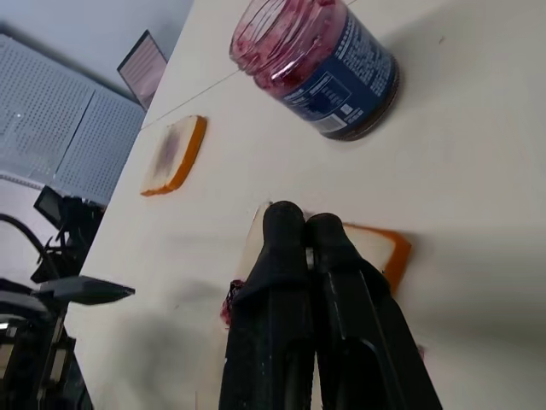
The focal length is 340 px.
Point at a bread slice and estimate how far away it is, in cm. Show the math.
Location: (175, 155)
Endpoints: (159, 193), (191, 116)
Size in the image = √((191 − 159)² + (193 − 116)²) = 83 px
True size ≈ 10.6 cm
Depth = focal length × true size ÷ size in the image = 340 × 10.6 ÷ 83 = 43.4 cm
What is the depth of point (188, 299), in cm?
28.5
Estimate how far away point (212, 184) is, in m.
0.335
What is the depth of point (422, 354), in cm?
12.8
